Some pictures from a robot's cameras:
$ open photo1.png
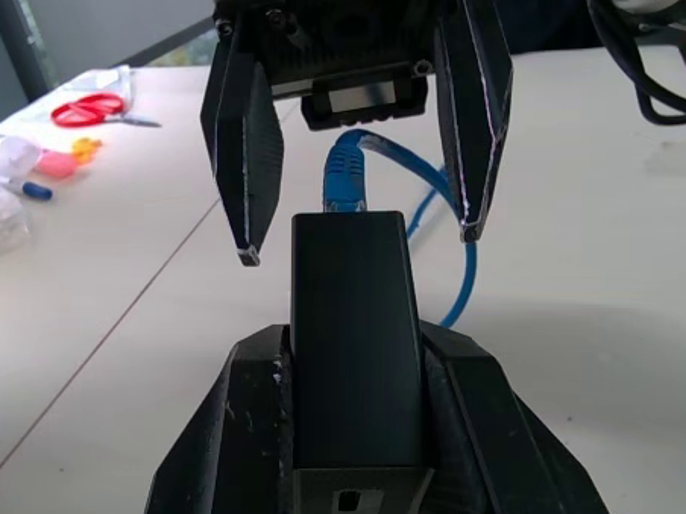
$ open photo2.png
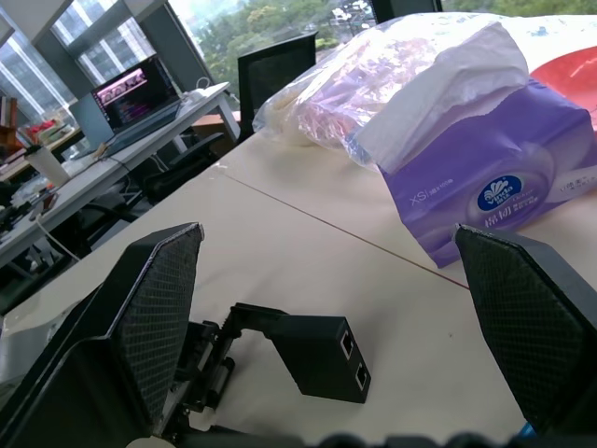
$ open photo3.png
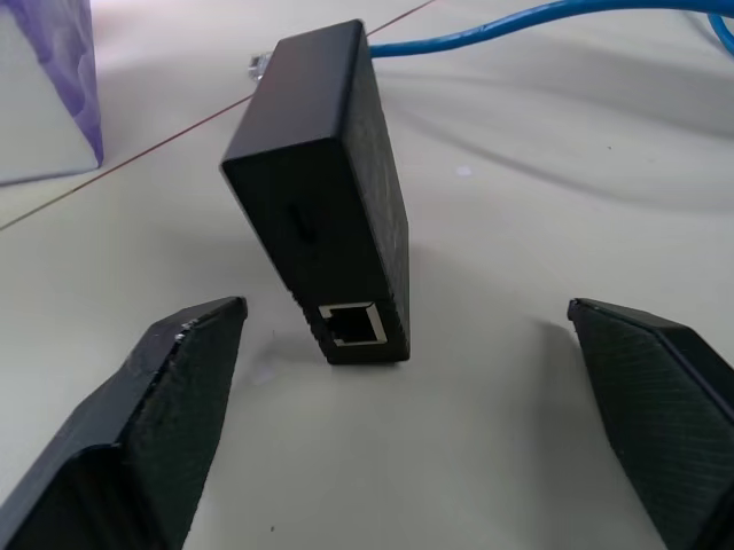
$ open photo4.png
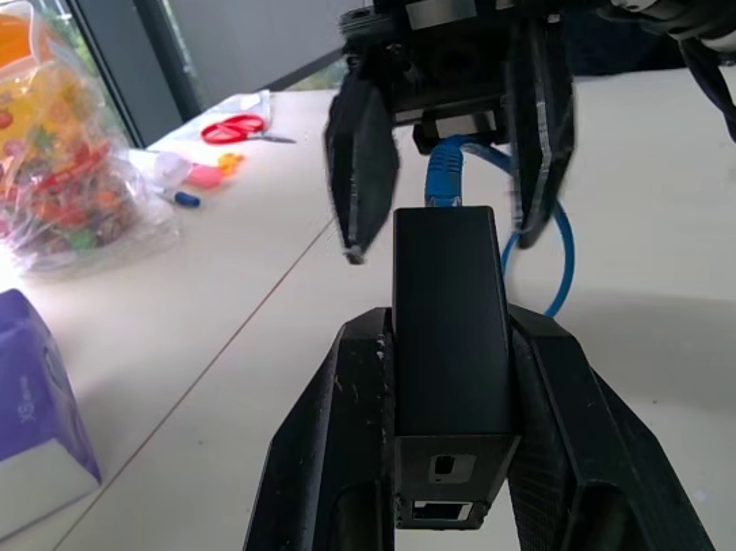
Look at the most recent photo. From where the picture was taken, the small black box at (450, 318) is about 0.08m away.
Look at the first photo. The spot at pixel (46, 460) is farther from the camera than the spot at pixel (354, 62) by 0.12m.
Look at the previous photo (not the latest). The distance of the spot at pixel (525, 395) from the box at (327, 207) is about 0.06m.
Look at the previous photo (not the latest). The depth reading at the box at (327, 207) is 0.07m.
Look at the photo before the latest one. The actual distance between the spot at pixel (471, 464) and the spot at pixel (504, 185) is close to 0.09m.
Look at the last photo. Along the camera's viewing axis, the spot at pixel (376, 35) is 0.15m out.
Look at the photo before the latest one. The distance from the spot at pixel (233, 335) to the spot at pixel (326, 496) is 0.04m.
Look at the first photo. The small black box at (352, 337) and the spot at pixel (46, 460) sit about 0.27m from each other.
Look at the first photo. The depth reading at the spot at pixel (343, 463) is 0.07m.
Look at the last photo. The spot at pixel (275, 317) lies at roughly 0.38m from the camera.
